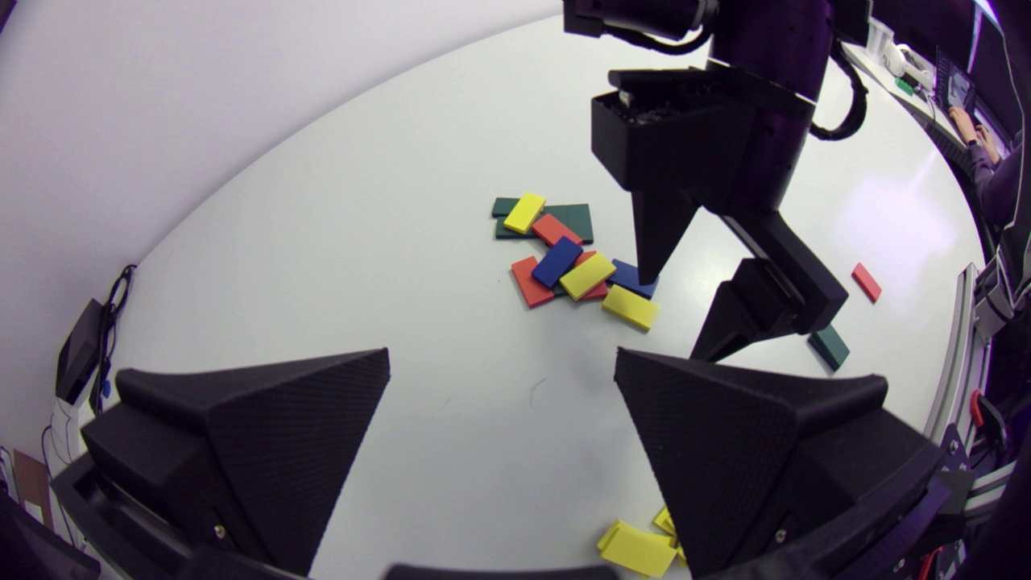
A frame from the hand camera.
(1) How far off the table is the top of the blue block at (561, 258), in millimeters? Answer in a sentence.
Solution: Its top is 17 mm up.
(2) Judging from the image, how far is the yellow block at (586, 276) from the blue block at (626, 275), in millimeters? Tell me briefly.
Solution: 33 mm or so.
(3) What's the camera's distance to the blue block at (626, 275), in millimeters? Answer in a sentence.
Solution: Its depth is about 278 mm.
